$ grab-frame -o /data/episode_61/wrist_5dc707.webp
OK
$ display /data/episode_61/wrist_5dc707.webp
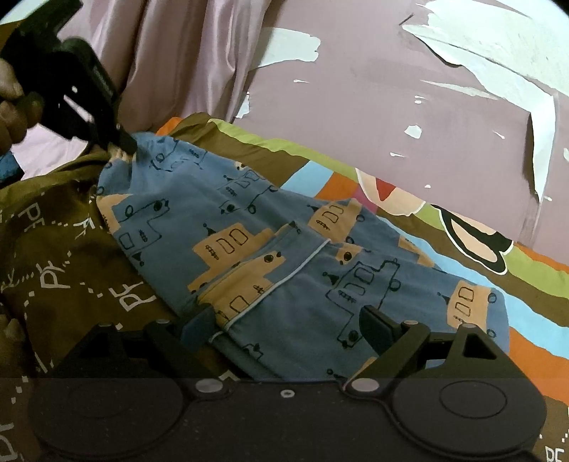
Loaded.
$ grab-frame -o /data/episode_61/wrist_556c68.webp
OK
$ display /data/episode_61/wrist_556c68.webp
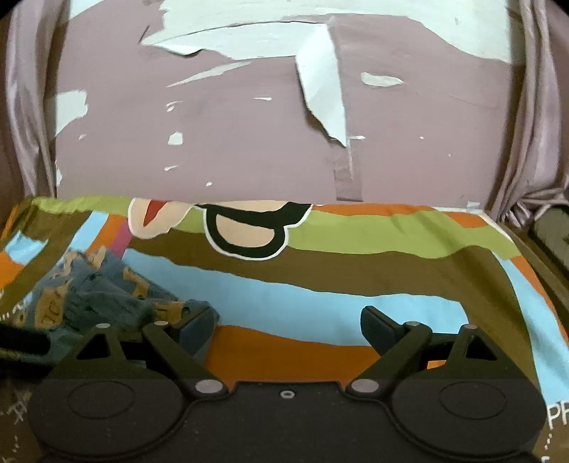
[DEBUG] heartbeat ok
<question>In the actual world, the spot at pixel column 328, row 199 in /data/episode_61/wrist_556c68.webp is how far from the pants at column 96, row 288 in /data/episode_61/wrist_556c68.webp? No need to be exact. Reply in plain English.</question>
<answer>roughly 359 mm</answer>
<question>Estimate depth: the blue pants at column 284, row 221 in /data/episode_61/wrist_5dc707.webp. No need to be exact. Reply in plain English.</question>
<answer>That's 246 mm.</answer>
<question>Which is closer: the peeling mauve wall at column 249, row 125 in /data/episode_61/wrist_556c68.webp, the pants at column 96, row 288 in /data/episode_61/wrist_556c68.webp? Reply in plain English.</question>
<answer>The pants sit closer.</answer>
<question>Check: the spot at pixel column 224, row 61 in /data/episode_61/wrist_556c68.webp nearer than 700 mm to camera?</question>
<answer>Yes</answer>
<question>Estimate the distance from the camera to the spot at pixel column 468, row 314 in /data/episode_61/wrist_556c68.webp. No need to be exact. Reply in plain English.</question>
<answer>210 mm.</answer>
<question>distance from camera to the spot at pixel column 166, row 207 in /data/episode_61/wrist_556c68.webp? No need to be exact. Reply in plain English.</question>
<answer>About 377 mm.</answer>
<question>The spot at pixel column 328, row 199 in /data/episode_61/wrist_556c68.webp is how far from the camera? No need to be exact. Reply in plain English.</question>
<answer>Maybe 436 mm.</answer>
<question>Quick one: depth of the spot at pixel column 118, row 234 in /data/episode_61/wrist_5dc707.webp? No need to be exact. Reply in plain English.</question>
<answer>The camera is 189 mm from the spot at pixel column 118, row 234 in /data/episode_61/wrist_5dc707.webp.</answer>
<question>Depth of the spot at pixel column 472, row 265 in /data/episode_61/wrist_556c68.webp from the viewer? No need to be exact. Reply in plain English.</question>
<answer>The spot at pixel column 472, row 265 in /data/episode_61/wrist_556c68.webp sits about 247 mm away.</answer>
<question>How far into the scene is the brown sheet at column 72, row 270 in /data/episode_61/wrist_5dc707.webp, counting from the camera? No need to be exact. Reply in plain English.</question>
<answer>The brown sheet at column 72, row 270 in /data/episode_61/wrist_5dc707.webp sits about 155 mm away.</answer>
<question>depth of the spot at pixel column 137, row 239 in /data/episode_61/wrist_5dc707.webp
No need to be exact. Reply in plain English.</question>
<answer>Approximately 192 mm.</answer>
